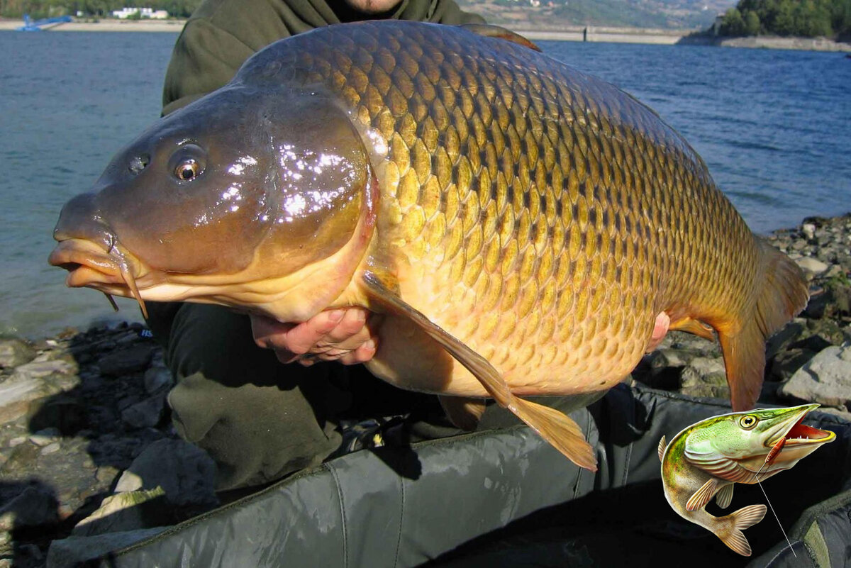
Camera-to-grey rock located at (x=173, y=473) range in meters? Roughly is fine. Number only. 2.0
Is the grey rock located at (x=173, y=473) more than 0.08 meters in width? Yes
